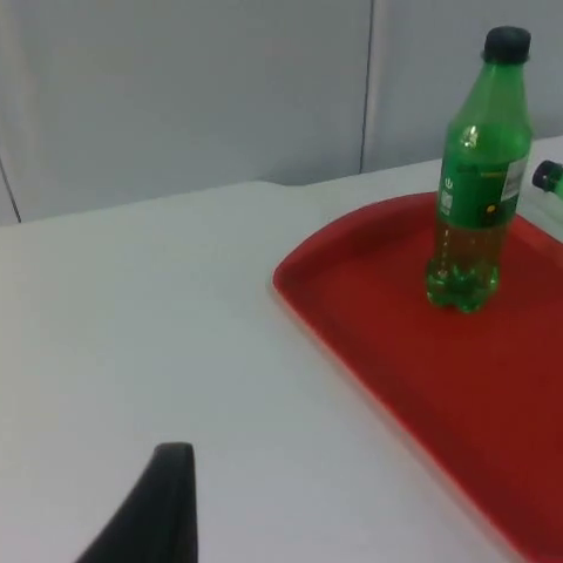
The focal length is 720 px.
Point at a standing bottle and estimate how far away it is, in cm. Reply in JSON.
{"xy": [473, 199], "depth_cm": 55.0}
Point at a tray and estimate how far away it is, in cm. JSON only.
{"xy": [490, 388], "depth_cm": 56.6}
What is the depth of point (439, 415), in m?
0.548
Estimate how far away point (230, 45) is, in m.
0.716
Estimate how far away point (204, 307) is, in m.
0.664
